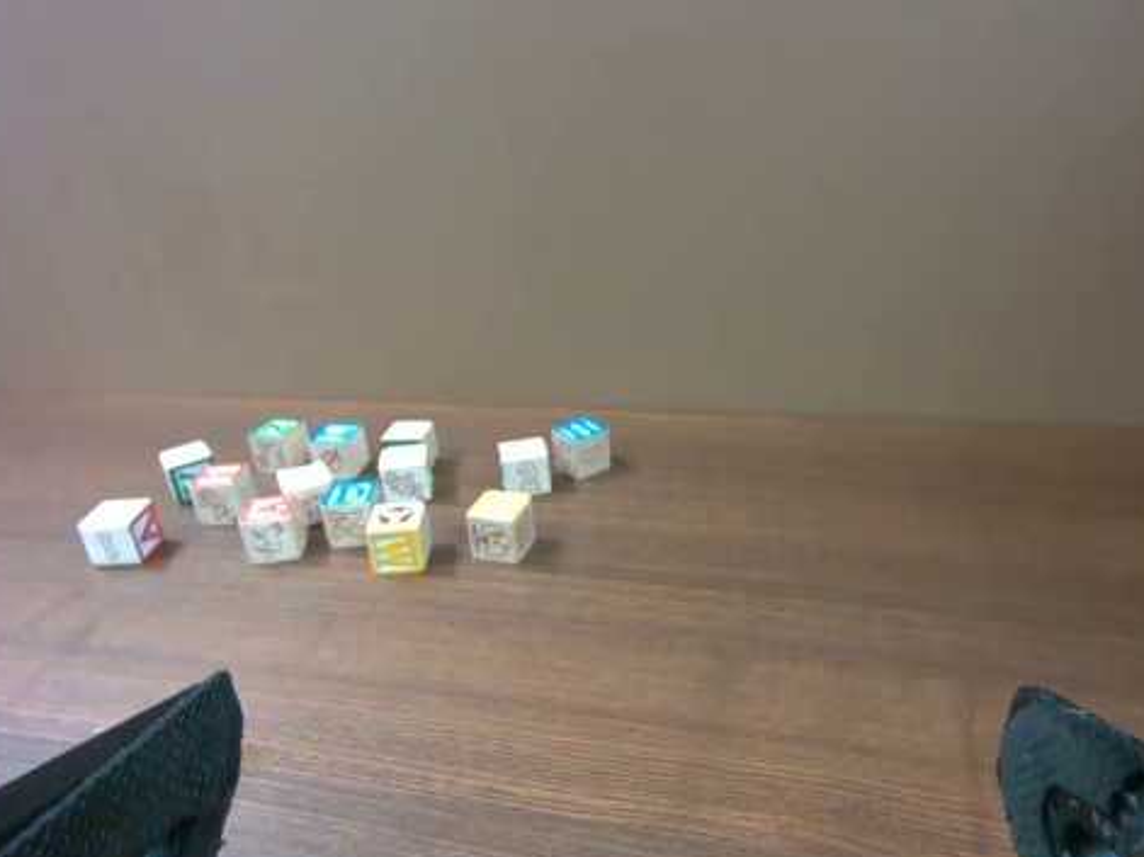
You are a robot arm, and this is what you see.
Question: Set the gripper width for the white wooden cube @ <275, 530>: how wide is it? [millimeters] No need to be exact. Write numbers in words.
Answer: thirty-seven millimetres

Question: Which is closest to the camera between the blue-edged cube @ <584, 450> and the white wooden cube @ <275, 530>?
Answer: the white wooden cube

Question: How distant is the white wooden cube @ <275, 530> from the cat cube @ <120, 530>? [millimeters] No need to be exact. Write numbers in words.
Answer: ninety-two millimetres

